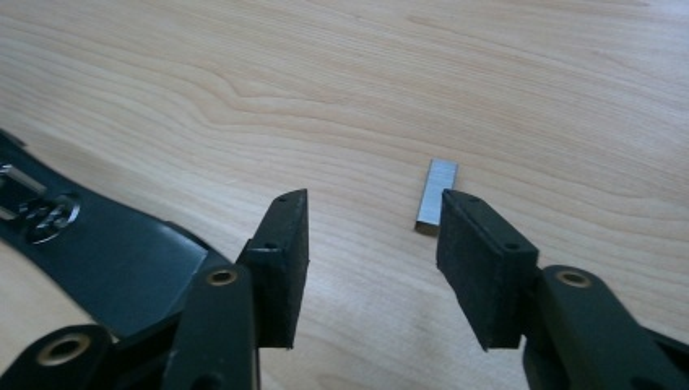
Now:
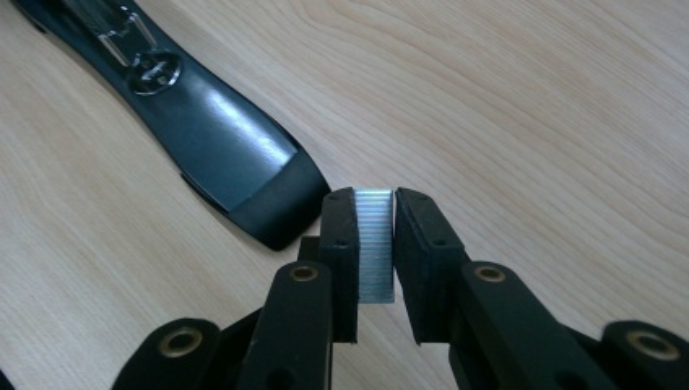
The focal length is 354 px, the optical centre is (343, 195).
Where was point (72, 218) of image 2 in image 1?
out of view
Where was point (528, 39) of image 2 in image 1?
[421, 81]
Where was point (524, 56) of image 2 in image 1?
[421, 96]
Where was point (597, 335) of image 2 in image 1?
hidden
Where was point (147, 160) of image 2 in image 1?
[55, 311]
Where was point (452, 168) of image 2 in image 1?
[382, 221]
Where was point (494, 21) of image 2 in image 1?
[385, 75]
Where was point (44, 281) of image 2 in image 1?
out of view
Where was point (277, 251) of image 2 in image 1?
hidden
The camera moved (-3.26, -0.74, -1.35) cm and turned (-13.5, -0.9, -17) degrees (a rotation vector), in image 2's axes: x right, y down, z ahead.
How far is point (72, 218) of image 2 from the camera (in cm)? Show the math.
Match in image 1: out of view, so can't triangulate
Depth ≈ 16.9 cm
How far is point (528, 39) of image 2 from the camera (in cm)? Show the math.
Match in image 1: (421, 81)
Lens distortion: small
With the camera's turn undone = (421, 81) rotated by (13.5, 0.9, 17) degrees = (482, 13)
Parallax in x = 482 - 528 = -46 px
Pixels from centre = 482 - 343 = 139 px
Depth = (focal length × move right - pixels from centre × move ahead) / parallax = (354 × (-3.26) - 139 × (-1.35)) / (-46) = (-1154.04 - (-187.65)) / (-46) = -966.39 / (-46) = 21.0 cm
